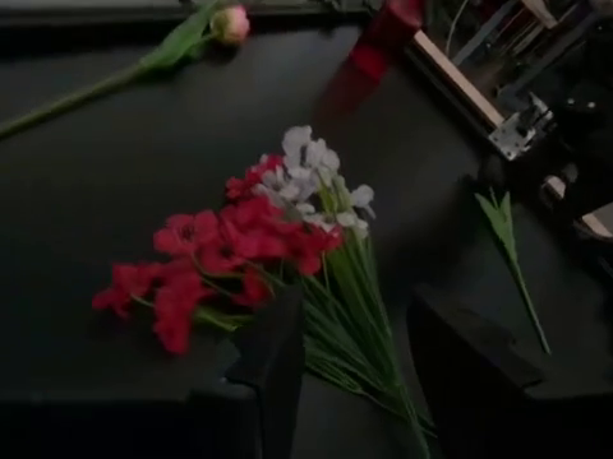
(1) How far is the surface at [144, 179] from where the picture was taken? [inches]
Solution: 12.3 in.
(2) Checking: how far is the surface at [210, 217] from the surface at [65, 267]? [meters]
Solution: 0.091 m.
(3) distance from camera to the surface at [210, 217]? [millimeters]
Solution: 260 mm.
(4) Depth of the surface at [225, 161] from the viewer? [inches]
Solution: 14.2 in.
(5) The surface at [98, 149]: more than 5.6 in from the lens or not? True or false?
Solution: True.
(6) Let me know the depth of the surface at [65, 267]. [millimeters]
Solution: 252 mm.
